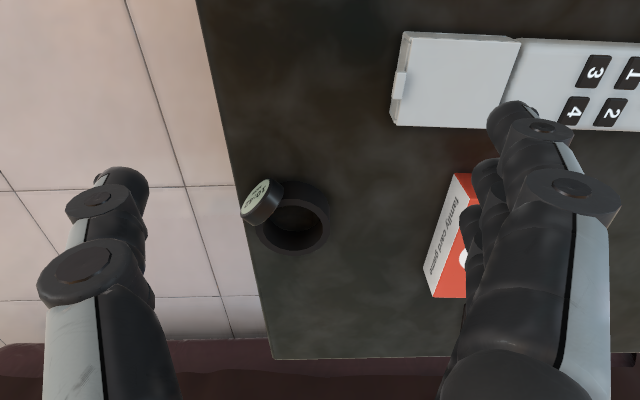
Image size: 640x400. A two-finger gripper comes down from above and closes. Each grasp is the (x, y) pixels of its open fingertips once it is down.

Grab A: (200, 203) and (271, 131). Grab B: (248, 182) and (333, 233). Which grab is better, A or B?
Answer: B

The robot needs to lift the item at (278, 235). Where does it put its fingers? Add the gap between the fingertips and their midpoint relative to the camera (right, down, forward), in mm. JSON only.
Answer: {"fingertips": [[231, 207], [341, 219]], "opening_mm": 90, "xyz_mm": [-27, 11, 270]}

